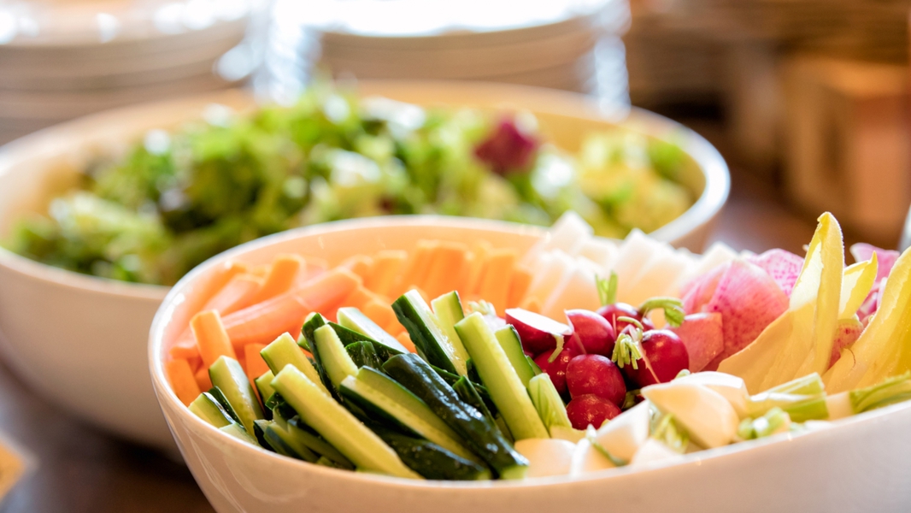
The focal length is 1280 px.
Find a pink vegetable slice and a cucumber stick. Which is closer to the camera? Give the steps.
Pink vegetable slice: pixel (745, 304), depth ≈ 57.3 cm
Cucumber stick: pixel (338, 425), depth ≈ 50.2 cm
Comparison: 50.2 < 57.3
Closer: cucumber stick
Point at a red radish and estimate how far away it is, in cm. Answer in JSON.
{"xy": [596, 378], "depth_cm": 53.2}
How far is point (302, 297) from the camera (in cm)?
63.1
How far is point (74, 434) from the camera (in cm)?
82.8
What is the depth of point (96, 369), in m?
0.750
